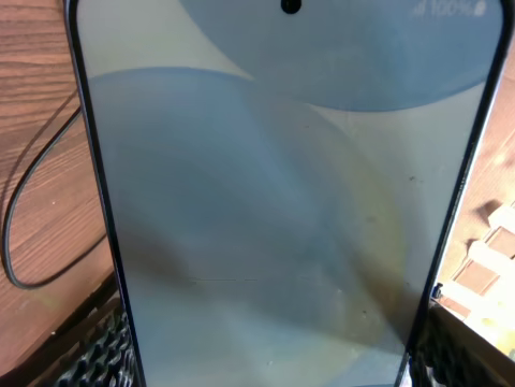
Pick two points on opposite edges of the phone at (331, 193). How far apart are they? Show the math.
Actual span ~ 7.5 cm
Endpoints: (101, 193), (459, 193)
Span in the image = 459 - 101 = 358 px
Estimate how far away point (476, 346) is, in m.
0.067
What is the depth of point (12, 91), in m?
0.225
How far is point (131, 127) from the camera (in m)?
0.068
